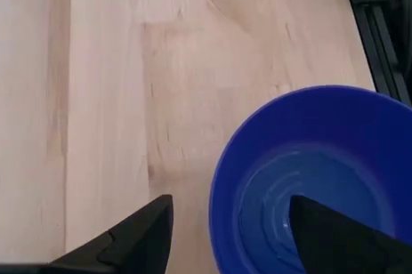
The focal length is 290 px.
Find the distance between the dark blue bowl at pixel x=347, y=176 and the camera.
[A] 0.103 m [B] 0.160 m
B
Work out how far left or right the dark blue bowl at pixel x=347, y=176 is from the claw.
[A] 0.068 m to the left [B] 0.068 m to the right
B
